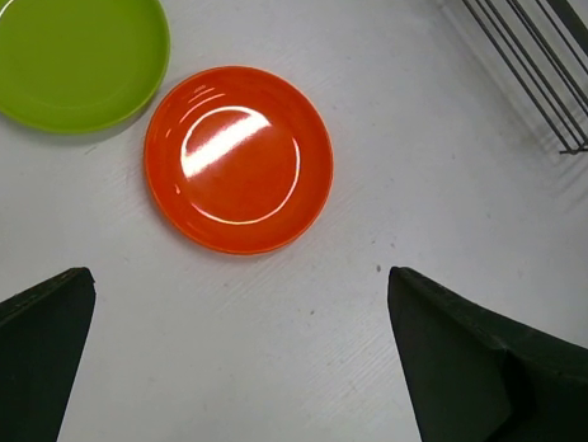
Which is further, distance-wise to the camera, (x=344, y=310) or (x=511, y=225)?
(x=511, y=225)

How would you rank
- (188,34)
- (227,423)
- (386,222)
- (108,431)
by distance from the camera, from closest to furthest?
(108,431), (227,423), (188,34), (386,222)

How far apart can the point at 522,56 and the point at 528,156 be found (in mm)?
101

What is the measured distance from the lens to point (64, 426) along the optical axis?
33.7cm

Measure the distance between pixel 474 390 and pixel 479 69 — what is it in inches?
17.87

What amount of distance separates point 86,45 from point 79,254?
0.161 metres

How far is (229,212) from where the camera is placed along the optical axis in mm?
387

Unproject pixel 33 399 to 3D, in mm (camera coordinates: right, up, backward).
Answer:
(-59, -40, -107)

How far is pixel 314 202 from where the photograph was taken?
1.326ft

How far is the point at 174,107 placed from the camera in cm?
37.8

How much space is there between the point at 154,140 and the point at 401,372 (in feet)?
0.906

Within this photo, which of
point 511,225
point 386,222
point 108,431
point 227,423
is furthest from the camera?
point 511,225

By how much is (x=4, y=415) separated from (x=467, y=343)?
0.302 feet

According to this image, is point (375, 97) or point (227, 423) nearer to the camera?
point (227, 423)

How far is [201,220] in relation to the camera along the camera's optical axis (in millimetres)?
377

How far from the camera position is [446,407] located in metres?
0.108

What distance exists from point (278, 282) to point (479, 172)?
0.219 m

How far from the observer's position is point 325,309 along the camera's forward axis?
408mm

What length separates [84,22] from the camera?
14.65 inches

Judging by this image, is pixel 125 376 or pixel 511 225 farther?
pixel 511 225

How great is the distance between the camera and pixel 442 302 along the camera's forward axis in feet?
0.369

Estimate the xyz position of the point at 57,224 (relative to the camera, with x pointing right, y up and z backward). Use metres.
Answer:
(-0.174, -0.002, -0.353)

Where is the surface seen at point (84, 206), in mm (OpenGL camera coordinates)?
(-157, 11, -360)
